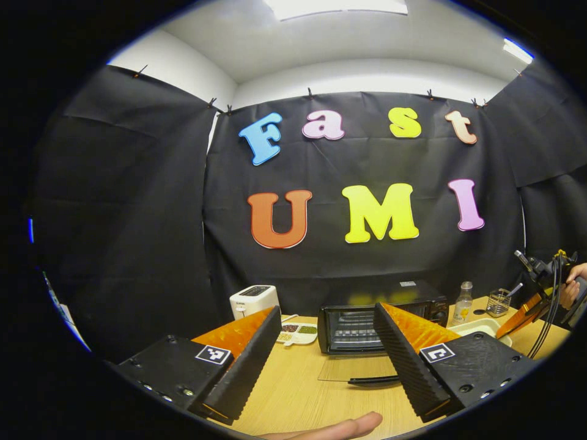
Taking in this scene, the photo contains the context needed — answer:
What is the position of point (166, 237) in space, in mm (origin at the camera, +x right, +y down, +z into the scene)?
(-563, 80, 724)

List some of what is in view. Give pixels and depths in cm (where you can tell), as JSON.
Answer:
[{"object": "handle", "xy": [373, 380]}, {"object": "wooden table", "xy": [300, 397]}, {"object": "black electric oven", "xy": [361, 327], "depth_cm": 48.6}, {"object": "white toaster", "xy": [254, 299], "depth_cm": 57.7}, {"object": "plate", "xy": [477, 327]}]

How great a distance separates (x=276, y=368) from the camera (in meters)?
0.36

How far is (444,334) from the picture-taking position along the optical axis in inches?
2.53

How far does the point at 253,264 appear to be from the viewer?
870mm

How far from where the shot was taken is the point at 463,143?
2.146 ft

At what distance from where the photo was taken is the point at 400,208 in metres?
0.75

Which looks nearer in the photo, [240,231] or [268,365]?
[268,365]

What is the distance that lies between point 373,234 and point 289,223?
0.37 meters

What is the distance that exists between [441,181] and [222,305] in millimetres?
1296

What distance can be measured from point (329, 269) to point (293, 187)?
1.459ft

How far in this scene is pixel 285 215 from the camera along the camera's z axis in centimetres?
87.8

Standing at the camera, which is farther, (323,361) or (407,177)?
(407,177)

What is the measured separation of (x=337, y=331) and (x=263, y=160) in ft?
2.95

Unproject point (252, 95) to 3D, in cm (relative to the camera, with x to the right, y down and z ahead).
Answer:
(-40.9, -119.0, 131.7)

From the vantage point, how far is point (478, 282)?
0.55 metres

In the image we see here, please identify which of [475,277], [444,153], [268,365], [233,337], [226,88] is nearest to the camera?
[233,337]

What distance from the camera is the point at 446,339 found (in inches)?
2.31
